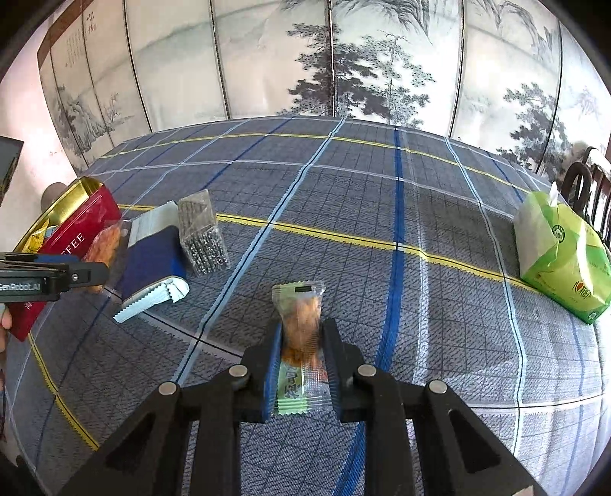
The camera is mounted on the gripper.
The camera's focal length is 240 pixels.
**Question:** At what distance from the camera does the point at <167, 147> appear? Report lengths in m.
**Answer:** 0.388 metres.

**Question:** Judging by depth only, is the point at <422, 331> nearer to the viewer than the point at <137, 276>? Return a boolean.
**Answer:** True

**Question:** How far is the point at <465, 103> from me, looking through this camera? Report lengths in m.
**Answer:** 0.579 metres.

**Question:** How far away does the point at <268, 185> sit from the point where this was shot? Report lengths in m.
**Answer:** 0.233 metres.

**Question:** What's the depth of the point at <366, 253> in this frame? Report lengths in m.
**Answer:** 0.164 metres.

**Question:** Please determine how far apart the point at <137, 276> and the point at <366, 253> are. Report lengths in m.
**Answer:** 0.170 metres.

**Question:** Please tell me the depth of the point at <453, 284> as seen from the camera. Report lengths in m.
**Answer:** 0.141 metres.

